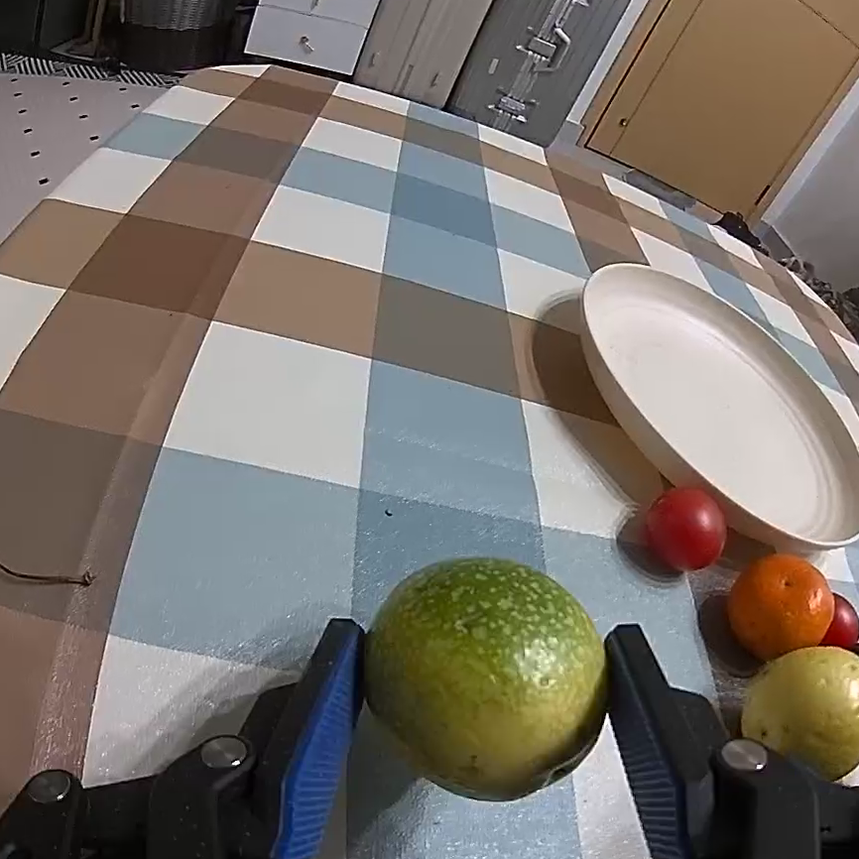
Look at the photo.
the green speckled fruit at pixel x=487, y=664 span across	0.05m.
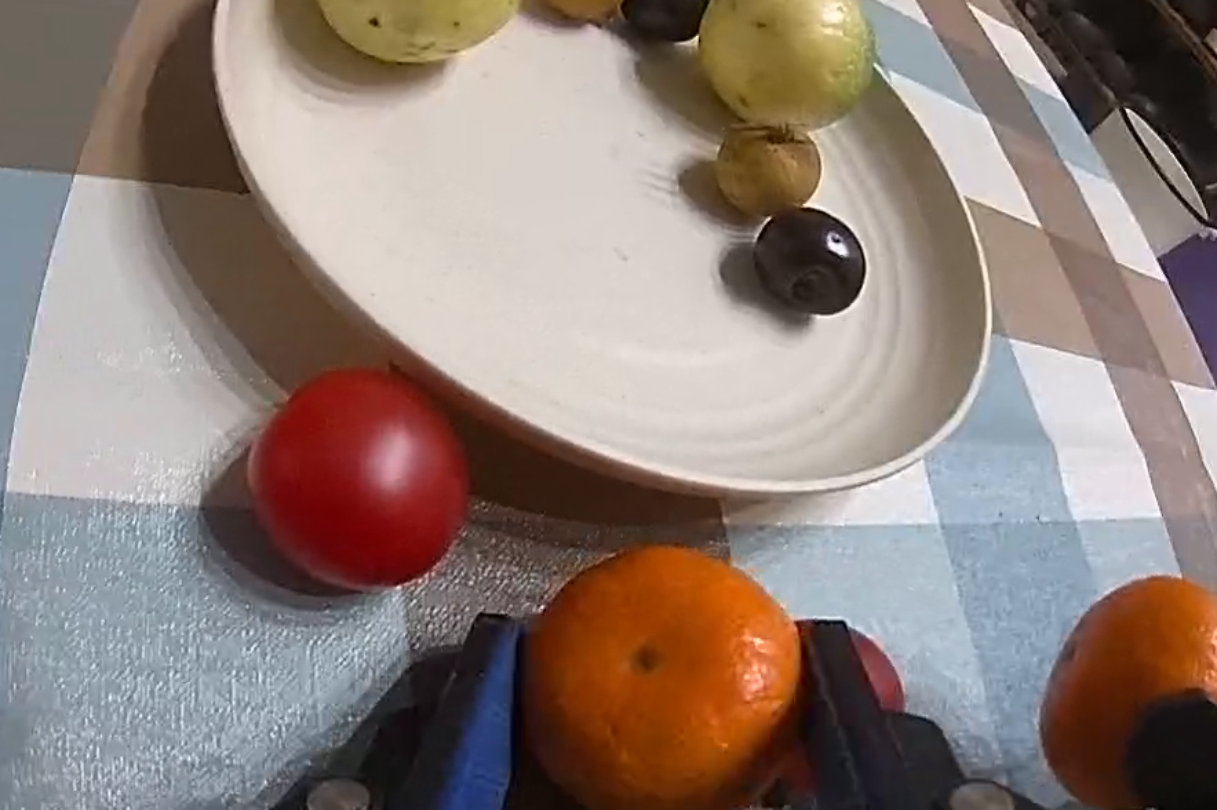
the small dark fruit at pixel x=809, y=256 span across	0.03m.
